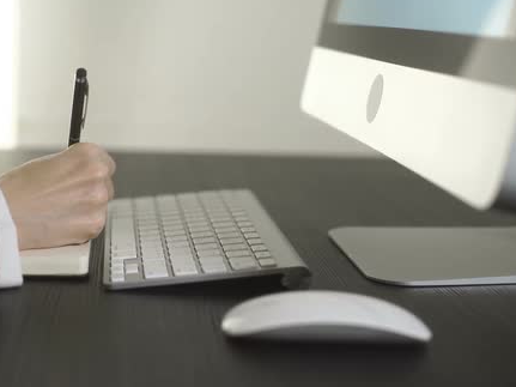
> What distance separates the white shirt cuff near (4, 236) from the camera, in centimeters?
71.8 centimeters or so.
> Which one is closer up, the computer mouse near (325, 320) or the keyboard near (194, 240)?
That would be the computer mouse.
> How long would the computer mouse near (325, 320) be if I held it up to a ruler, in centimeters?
Approximately 11.8 centimeters.
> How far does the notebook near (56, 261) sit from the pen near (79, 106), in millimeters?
Close to 152 millimeters.
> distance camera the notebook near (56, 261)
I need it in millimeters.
The notebook near (56, 261) sits about 750 millimeters away.
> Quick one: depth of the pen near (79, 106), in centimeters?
Looks like 85.1 centimeters.
